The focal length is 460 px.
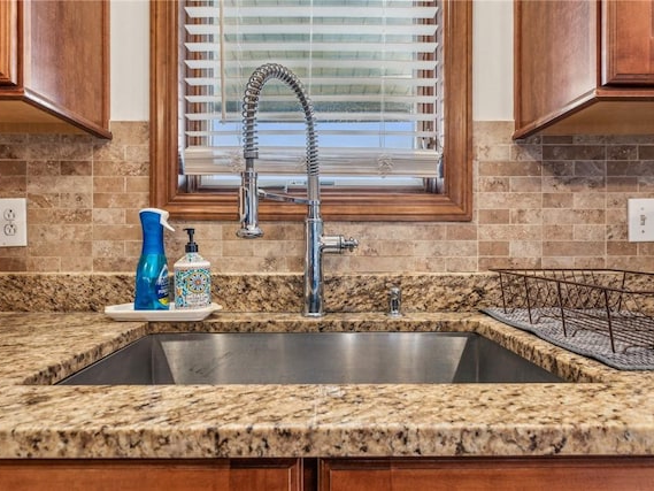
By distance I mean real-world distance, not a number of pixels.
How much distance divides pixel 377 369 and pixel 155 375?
497 mm

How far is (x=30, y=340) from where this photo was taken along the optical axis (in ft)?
2.69

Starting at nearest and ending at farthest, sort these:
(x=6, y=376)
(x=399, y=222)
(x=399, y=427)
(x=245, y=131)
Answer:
(x=399, y=427)
(x=6, y=376)
(x=245, y=131)
(x=399, y=222)

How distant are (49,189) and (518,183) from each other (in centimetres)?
123

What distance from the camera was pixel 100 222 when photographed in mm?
1182

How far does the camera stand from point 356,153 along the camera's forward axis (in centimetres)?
125

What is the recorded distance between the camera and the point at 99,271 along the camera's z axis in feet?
3.85

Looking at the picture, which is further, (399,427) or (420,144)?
(420,144)

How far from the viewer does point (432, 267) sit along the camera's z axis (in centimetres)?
121

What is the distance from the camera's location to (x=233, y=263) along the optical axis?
1196 millimetres

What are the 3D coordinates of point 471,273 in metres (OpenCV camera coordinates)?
(0.37, 0.07, 1.19)

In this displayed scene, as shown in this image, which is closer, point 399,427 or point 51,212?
point 399,427

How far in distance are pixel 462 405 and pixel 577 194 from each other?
0.91 meters

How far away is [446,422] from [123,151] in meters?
1.07

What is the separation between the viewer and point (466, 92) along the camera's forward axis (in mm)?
1218

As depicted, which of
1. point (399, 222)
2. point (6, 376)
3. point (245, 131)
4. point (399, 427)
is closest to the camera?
point (399, 427)

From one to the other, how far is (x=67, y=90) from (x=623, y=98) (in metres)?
1.16

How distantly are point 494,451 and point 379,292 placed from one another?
708 mm

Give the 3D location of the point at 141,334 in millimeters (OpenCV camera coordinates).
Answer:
(-406, 194, 993)

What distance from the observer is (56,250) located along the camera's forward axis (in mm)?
1173

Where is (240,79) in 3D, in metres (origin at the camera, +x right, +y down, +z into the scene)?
(-0.24, -0.46, 1.26)

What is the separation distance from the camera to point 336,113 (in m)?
1.28
